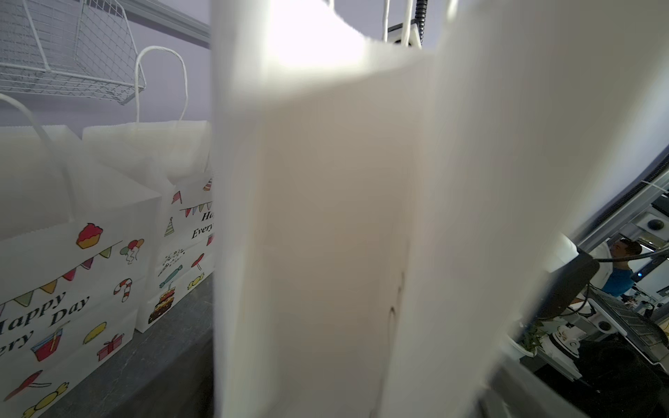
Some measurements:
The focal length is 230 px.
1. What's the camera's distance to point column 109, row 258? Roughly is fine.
25 centimeters.
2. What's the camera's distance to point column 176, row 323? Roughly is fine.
42 centimeters.
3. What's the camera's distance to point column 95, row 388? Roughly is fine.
31 centimeters.
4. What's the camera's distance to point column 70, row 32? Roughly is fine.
37 centimeters.
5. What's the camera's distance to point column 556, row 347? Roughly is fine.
102 centimeters.
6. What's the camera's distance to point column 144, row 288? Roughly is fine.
32 centimeters.
